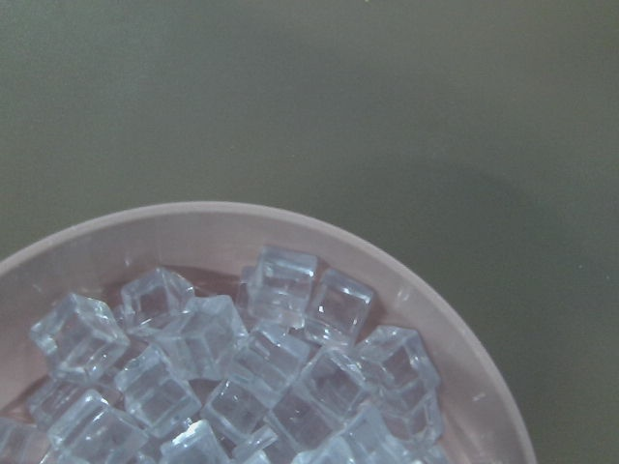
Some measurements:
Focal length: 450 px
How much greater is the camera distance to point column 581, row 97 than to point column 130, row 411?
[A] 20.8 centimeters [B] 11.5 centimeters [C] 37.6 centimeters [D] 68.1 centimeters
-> B
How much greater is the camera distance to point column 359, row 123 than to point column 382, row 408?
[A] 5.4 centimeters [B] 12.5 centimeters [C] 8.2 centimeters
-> C
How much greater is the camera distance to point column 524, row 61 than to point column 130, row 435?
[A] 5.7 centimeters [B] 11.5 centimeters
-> B
